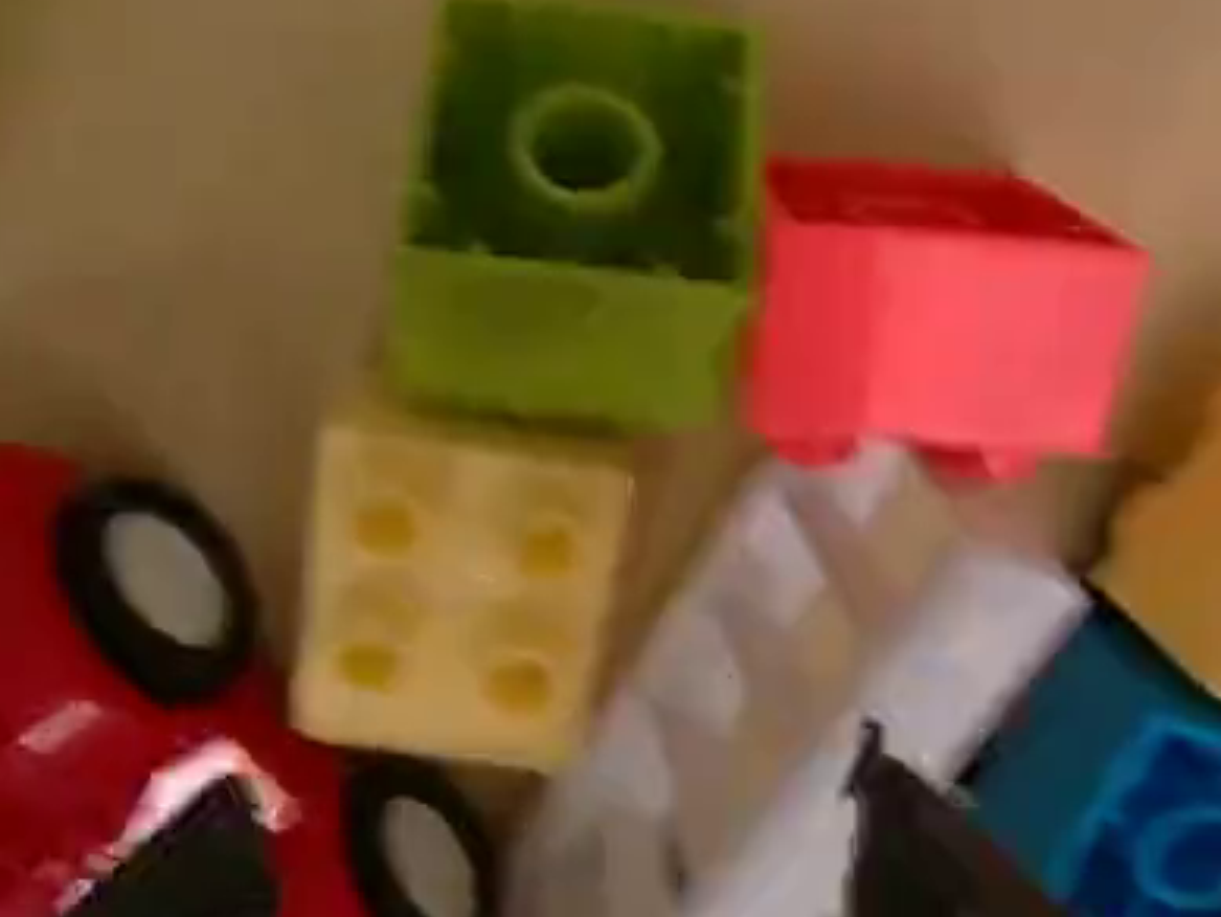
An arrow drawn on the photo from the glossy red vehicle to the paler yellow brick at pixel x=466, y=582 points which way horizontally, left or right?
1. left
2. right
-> 2
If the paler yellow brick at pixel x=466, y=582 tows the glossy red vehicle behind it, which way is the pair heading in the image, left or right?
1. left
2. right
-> 2
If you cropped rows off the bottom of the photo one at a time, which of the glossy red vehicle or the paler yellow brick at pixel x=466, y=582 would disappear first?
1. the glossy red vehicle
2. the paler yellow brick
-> 1
